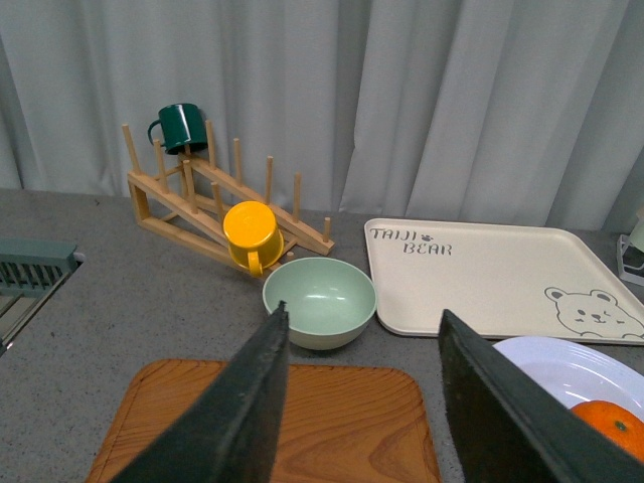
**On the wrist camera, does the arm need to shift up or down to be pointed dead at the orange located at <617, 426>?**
Down

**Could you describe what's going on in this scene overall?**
A grey speckled surface in front of a pale curtain holds a wooden rack with mugs on it, a light green bowl, a brown wooden board and a cream-coloured board with a bear drawing. On the right, a round orange item rests on a pale plate, and a grey-green slotted object sits at the left edge. Two dark, blurry gripper fingers reach in from the bottom.

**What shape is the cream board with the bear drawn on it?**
It is a rectangle with rounded corners.

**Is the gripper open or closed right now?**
It is open.

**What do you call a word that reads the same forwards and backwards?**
A word that reads the same in both directions is called a palindrome.

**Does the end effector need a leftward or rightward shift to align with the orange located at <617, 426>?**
Right

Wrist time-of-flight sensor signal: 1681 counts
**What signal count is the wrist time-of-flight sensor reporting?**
The wrist time-of-flight sensor is reporting 1681 counts.

